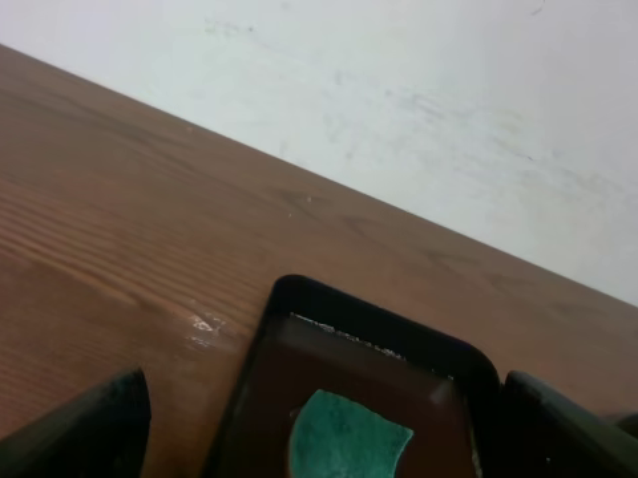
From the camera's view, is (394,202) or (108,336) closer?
(108,336)

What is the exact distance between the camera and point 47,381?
0.798 feet

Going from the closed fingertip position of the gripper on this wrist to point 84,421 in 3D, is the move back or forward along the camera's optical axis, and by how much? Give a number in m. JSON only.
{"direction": "back", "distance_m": 0.024}

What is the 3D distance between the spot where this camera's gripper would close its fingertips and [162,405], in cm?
19.9

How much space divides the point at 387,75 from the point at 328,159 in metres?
0.136

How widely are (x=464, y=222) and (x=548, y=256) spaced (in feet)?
0.471

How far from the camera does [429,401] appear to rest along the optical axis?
331 millimetres

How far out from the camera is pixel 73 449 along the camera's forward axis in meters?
0.068

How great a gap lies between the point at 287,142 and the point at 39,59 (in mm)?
348

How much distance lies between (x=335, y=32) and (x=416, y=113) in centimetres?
14.3

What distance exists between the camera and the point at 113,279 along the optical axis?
32.2 cm

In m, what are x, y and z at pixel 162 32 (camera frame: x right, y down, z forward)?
(-0.197, -0.260, 0.544)

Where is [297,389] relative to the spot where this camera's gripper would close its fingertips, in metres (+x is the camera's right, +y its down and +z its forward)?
(-0.016, 0.069, 0.199)

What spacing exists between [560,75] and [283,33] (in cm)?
34.3

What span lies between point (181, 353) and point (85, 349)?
0.058 m

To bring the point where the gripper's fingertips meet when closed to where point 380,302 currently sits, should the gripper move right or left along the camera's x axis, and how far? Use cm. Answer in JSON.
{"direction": "right", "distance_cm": 6.0}

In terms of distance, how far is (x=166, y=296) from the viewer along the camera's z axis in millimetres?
328

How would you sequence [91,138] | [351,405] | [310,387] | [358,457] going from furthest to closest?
[91,138], [310,387], [351,405], [358,457]

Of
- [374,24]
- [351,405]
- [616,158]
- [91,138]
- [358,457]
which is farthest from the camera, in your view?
[616,158]

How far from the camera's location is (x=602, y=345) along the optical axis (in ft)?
1.705

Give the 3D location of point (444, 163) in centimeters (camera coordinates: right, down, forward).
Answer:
(17.3, -10.3, 59.1)

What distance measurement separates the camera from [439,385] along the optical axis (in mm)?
350

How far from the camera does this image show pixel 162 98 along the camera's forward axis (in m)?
0.586

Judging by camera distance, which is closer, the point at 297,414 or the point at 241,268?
the point at 297,414

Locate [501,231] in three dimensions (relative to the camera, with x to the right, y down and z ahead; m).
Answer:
(0.270, -0.011, 0.633)

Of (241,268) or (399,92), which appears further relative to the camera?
(399,92)

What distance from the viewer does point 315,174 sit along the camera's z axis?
0.611 meters
